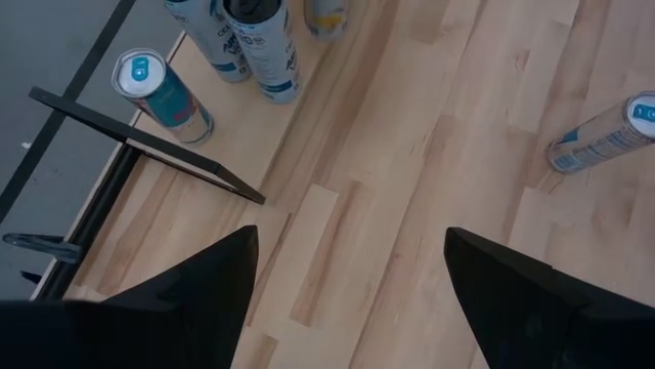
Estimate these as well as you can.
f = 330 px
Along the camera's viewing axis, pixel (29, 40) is 1581 mm out.
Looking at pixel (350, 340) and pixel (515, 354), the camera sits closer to pixel (515, 354).
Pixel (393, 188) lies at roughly 457 mm from the camera.
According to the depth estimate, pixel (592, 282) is 421 mm from the camera.
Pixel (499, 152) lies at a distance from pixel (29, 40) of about 2125 mm.
